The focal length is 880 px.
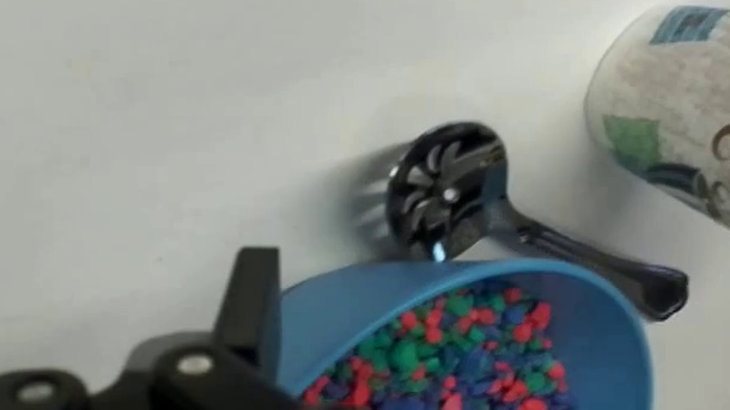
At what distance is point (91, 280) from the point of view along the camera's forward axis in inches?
9.25

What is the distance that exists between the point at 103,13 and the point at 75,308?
0.261ft

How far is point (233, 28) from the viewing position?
9.17 inches

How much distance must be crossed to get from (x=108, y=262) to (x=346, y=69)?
0.287 ft

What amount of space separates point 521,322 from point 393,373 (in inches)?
2.02

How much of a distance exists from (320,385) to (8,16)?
12.4cm

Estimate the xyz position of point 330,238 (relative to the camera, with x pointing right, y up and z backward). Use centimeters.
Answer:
(-1.1, -1.1, -27.7)

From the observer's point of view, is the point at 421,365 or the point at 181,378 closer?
the point at 181,378

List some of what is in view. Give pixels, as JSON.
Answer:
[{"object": "fork", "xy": [590, 259]}]

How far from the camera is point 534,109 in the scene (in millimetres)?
309

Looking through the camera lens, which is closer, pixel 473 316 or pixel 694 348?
pixel 473 316

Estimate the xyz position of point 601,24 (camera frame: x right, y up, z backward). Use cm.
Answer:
(8.4, 6.4, -31.3)

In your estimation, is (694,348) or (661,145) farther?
(694,348)

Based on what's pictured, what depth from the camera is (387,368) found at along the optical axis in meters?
0.256

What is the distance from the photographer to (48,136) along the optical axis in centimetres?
21.5

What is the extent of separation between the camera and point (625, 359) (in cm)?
28.7

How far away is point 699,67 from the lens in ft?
0.944

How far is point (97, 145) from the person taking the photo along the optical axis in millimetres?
223
